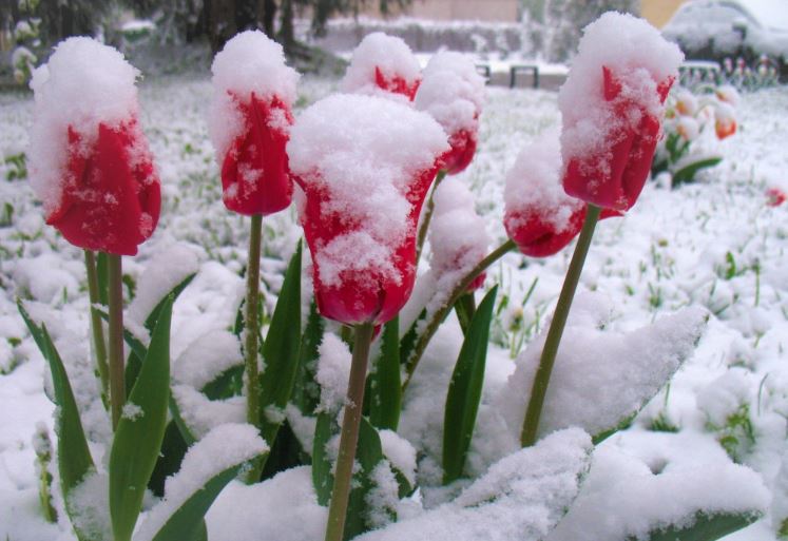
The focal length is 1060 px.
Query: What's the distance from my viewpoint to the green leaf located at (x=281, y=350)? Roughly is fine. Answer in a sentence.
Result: In this image, the depth of the green leaf located at (x=281, y=350) is roughly 20 inches.
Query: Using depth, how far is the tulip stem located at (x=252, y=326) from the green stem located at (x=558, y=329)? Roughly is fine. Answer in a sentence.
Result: Measured in 3D, the distance from the tulip stem located at (x=252, y=326) to the green stem located at (x=558, y=329) is 5 inches.
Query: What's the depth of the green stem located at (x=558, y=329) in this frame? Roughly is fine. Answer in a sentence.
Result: From the lens, the green stem located at (x=558, y=329) is about 18 inches away.
